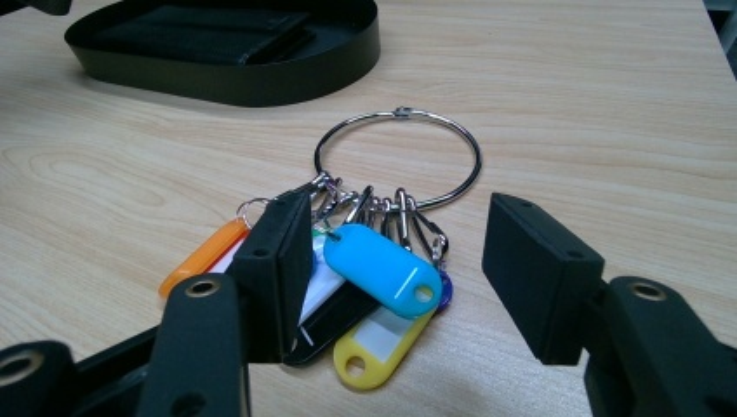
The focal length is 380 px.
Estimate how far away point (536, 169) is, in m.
0.19
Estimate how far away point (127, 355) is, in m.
0.07
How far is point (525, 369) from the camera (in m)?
0.12
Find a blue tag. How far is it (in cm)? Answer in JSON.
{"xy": [388, 271], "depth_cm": 13.3}
